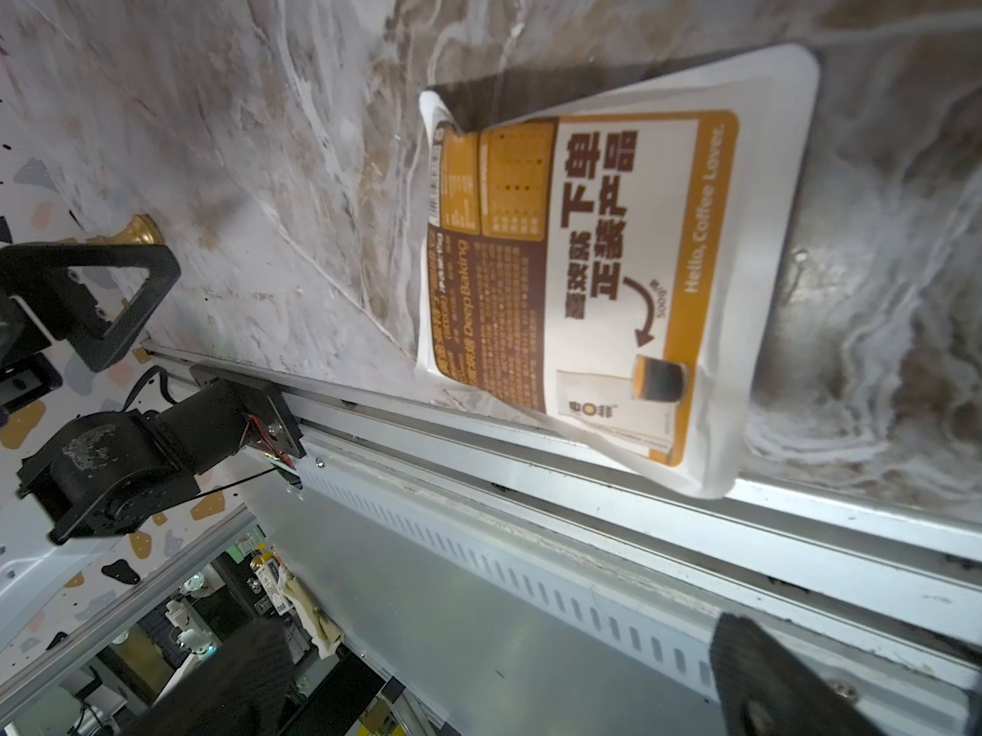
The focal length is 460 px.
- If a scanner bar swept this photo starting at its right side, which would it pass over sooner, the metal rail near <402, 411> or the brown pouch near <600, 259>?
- the brown pouch
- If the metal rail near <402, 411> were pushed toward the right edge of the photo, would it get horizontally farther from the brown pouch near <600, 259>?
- no
